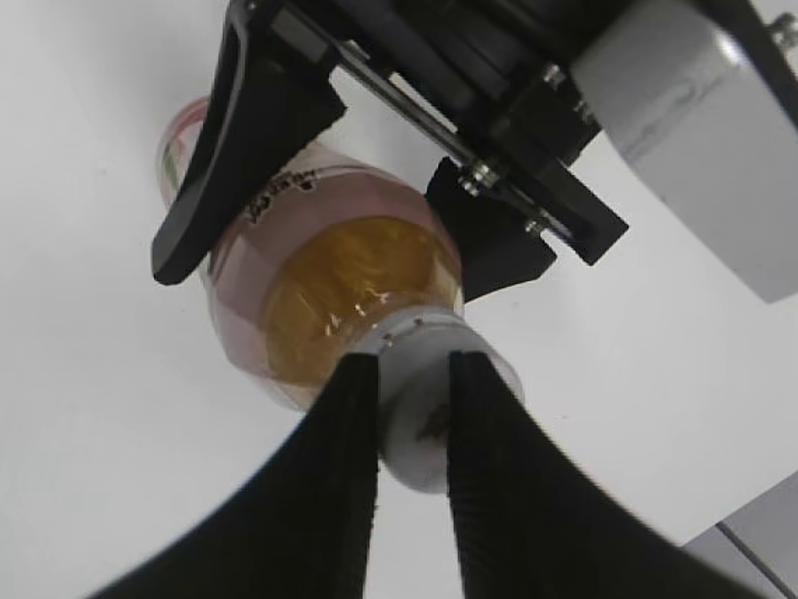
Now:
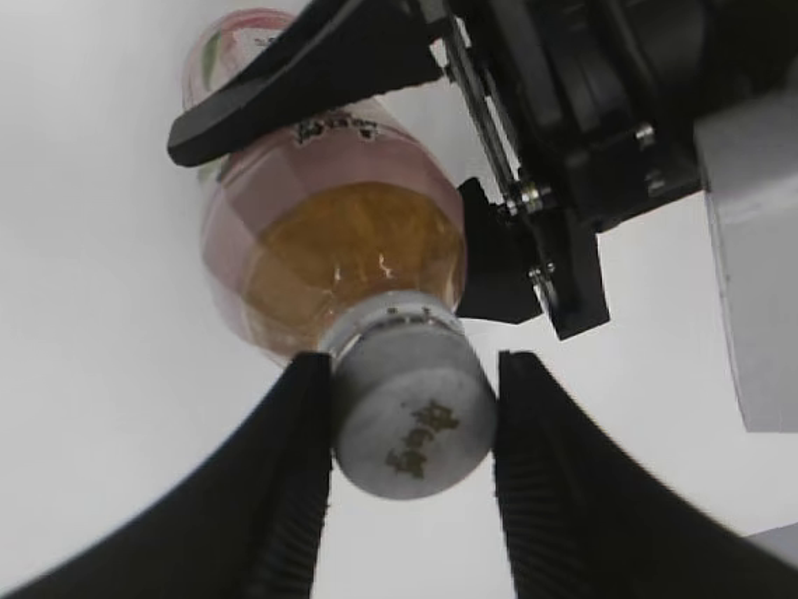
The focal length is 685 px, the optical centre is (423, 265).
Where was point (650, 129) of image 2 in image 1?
[555, 67]
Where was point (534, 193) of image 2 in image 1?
[484, 169]
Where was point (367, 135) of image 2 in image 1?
[308, 186]
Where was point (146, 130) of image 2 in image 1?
hidden
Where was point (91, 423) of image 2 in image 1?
hidden
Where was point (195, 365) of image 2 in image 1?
hidden
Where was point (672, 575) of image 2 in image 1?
on the gripper
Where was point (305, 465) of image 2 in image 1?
on the gripper
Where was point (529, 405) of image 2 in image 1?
on the gripper
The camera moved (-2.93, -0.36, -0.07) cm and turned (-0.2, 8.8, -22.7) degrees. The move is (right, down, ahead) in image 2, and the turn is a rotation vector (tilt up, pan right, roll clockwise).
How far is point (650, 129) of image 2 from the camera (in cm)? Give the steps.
In image 1: (555, 67)
Lens distortion: small
With the camera's turn undone = (555, 67) rotated by (0.2, -8.8, 22.7) degrees = (516, 114)
Parallax in x = 516 - 650 = -134 px
Pixels from centre = 516 - 423 = 93 px
Depth = (focal length * move right - pixels from centre * move ahead) / parallax = (685 * (-2.93) - 93 * (-0.07)) / (-134) = (-2007.05 - (-6.51)) / (-134) = -2000.54 / (-134) = 14.9 cm
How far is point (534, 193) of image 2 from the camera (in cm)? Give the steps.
In image 1: (484, 169)
Lens distortion: small
With the camera's turn undone = (484, 169) rotated by (0.2, -8.8, 22.7) degrees = (414, 177)
Parallax in x = 414 - 534 = -120 px
Pixels from centre = 414 - 423 = -9 px
Depth = (focal length * move right - pixels from centre * move ahead) / parallax = (685 * (-2.93) - (-9) * (-0.07)) / (-120) = (-2007.05 - 0.63) / (-120) = -2007.68 / (-120) = 16.7 cm
